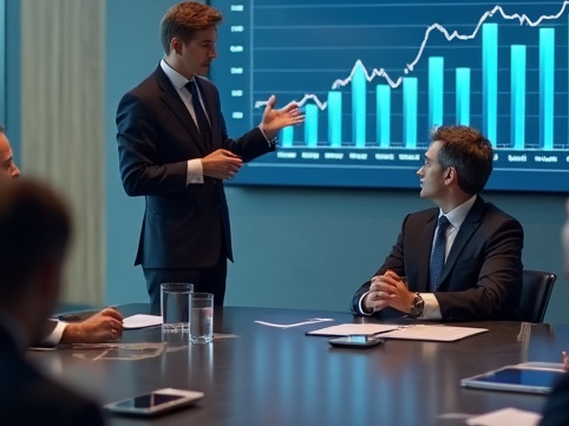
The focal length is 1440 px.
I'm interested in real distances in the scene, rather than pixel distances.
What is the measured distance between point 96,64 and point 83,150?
51cm

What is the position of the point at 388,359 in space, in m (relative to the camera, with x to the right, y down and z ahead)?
(0.27, 0.38, 3.79)

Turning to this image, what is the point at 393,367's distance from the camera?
365 cm

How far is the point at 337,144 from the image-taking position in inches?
295

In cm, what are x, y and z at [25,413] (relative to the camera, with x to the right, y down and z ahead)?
(-30, 23, 167)

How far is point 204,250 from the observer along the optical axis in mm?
5605

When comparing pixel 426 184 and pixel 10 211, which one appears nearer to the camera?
pixel 10 211

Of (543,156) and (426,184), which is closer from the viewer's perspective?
(426,184)

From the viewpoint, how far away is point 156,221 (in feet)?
18.4

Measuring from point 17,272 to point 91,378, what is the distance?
66.8 inches

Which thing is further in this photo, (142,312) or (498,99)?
(498,99)

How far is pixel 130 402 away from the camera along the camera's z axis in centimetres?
309

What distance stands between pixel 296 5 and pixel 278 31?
0.17 meters

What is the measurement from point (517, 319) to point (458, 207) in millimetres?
426

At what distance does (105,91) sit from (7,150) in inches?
164

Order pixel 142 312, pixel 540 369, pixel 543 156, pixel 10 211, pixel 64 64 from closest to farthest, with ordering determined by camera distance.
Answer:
pixel 10 211, pixel 540 369, pixel 142 312, pixel 543 156, pixel 64 64

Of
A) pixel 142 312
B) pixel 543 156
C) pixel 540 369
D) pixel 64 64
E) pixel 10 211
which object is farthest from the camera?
pixel 64 64

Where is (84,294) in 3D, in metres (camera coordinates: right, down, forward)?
(-1.18, 0.48, 8.47)

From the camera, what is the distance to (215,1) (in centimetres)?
767

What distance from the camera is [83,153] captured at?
27.4 ft

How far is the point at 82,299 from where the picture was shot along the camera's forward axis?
847cm

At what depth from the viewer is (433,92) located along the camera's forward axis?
7.29 metres

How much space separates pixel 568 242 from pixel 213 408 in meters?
1.04
